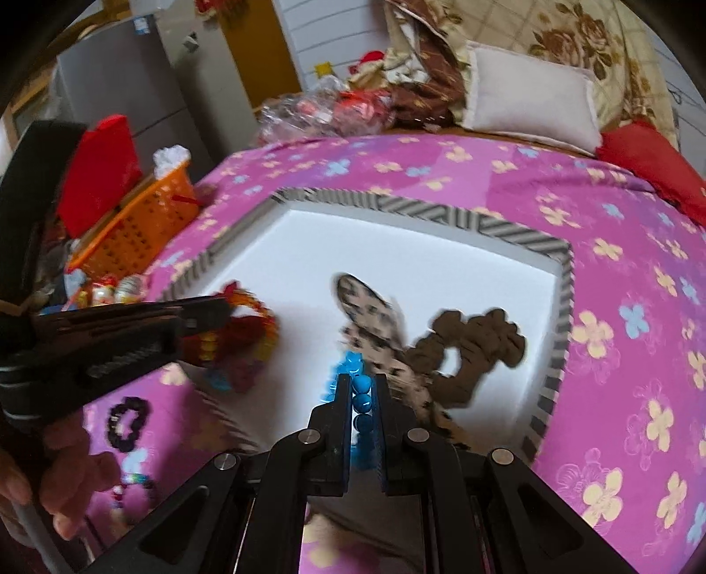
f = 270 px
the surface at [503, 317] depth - 5.9 in
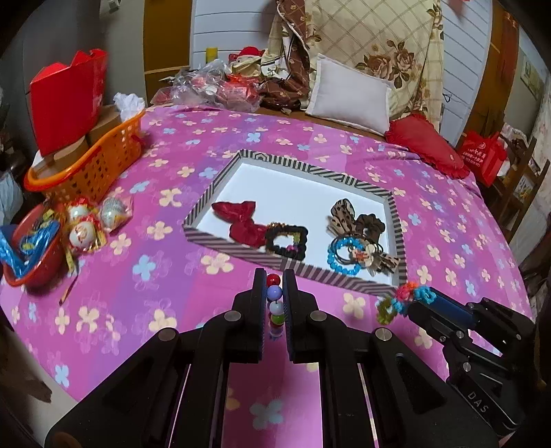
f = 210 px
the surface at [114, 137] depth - 13.0 in
